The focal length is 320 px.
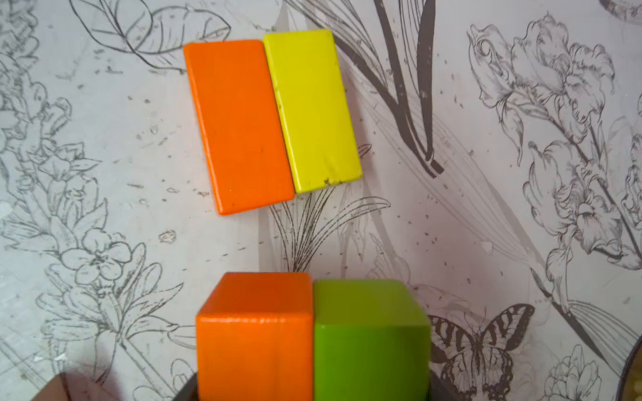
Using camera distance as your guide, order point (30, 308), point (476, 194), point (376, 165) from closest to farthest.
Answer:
point (30, 308)
point (376, 165)
point (476, 194)

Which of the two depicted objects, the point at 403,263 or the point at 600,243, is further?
the point at 600,243

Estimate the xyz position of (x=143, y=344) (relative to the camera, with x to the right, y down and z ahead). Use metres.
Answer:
(-0.074, 0.056, 0.128)

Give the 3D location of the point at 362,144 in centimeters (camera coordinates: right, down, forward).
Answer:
(2.1, -2.8, 16.8)

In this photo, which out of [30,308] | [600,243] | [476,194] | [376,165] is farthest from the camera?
[600,243]

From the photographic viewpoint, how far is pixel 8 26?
0.120m

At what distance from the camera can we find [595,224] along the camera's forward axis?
0.225 m

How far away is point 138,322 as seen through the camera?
0.420 feet

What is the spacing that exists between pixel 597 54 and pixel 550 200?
11.3cm

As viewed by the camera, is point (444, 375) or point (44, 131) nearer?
point (44, 131)

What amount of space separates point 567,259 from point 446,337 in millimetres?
106

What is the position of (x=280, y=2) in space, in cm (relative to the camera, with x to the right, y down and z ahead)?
(-2.1, -9.1, 15.8)

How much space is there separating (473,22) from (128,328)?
24.0 centimetres

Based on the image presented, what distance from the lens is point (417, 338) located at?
3.11 inches

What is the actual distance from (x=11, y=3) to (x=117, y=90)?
0.151 feet

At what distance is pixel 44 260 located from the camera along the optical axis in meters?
0.119

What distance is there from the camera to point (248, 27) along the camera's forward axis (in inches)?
5.98

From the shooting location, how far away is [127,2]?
0.443 feet

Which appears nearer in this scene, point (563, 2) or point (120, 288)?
point (120, 288)

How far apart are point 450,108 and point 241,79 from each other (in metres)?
0.127

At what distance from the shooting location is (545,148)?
21.3 centimetres

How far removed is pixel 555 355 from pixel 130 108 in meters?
0.275

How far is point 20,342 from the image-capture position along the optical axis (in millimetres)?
115
